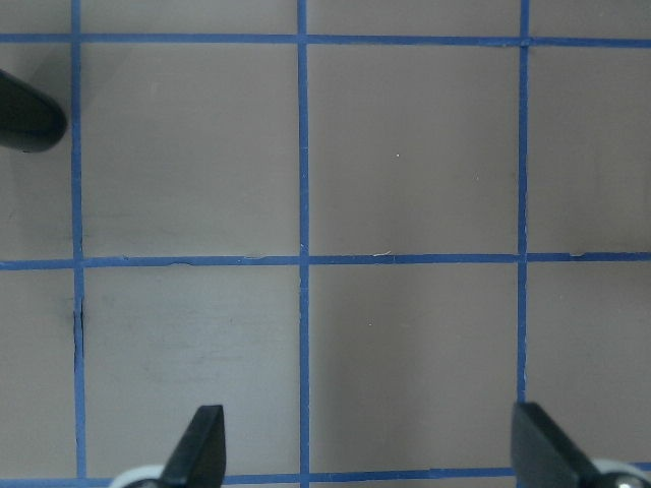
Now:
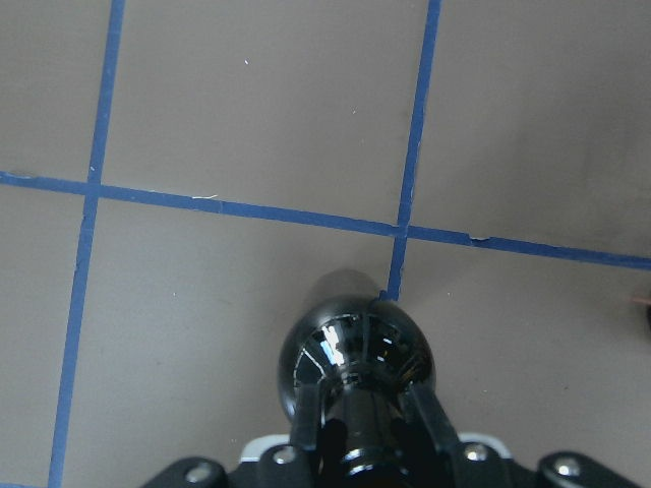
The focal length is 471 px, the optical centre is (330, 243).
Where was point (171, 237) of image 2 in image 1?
[362, 285]
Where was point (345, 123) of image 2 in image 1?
[472, 187]
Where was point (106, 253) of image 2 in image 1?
[319, 303]
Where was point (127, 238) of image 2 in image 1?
[332, 290]
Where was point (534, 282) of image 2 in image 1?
[620, 280]
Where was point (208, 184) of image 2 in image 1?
[382, 244]
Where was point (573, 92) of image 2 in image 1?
[629, 141]
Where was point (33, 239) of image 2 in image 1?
[267, 300]
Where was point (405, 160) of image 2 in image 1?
[517, 207]
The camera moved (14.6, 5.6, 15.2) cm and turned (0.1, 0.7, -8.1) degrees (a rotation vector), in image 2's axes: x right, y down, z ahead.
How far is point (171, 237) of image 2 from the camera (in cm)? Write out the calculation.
In image 1: (362, 285)
Lens distortion: small
With the camera's turn undone = (362, 285) rotated by (-0.1, -0.7, 8.1) degrees = (350, 289)
Parallax in x = 350 - 171 = 179 px
Pixels from centre = 350 - 330 = 20 px
Depth = (focal length × move right - pixels from centre × move ahead) / parallax = (471 × 14.6 - 20 × 15.2) / 179 = (6876.6 - 304) / 179 = 6572.6 / 179 = 36.7 cm
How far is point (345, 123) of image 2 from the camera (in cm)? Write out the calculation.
In image 1: (472, 187)
Lens distortion: small
With the camera's turn undone = (472, 187) rotated by (-0.1, -0.7, 8.1) degrees = (472, 208)
Parallax in x = 472 - 345 = 127 px
Pixels from centre = 472 - 330 = 142 px
Depth = (focal length × move right - pixels from centre × move ahead) / parallax = (471 × 14.6 - 142 × 15.2) / 127 = (6876.6 - 2158.4) / 127 = 4718.2 / 127 = 37.2 cm
